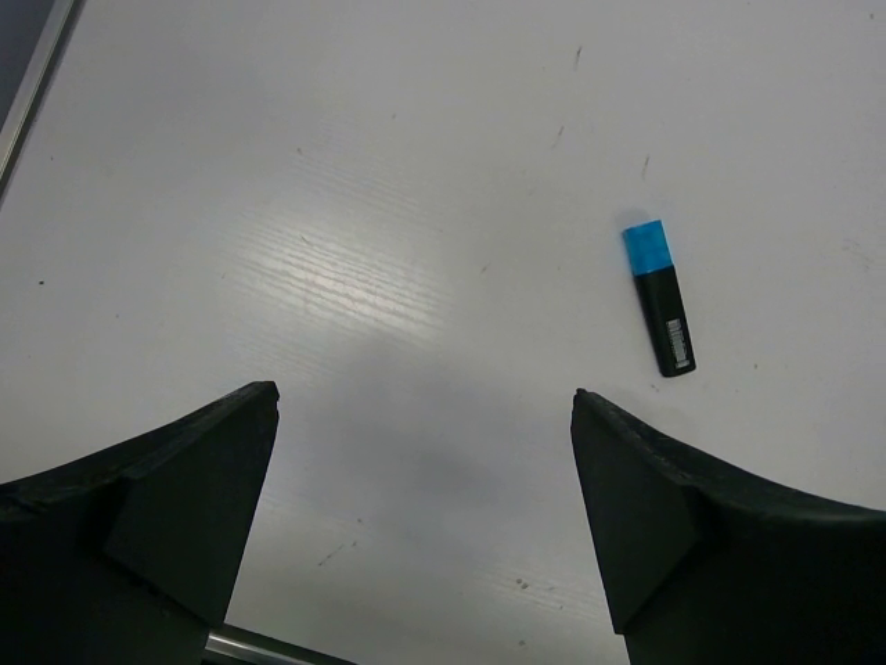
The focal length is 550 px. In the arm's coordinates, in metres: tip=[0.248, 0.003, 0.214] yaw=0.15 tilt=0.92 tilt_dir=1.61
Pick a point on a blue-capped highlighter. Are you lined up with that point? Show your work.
Blue-capped highlighter: at (654, 270)
Spot straight below the gripper: (389, 373)
Error right in the picture: about 0.172 m
Error up in the picture: about 0.068 m
Picture right, in the arm's axes = (cos(yaw), sin(yaw)) = (cos(0.15), sin(0.15)) = (0.989, 0.149)
Picture up, in the arm's axes = (-sin(yaw), cos(yaw)) = (-0.149, 0.989)
Move = error right * picture right + error up * picture up = 0.172 * (0.989, 0.149) + 0.068 * (-0.149, 0.989) = (0.160, 0.093) m
Target = tip + move = (0.248, 0.003) + (0.160, 0.093) = (0.408, 0.096) m
Length of the move = sqrt(0.160^2 + 0.093^2) = 0.185 m
Lined up (within 0.02 m)? 0.185 >= 0.02, so no
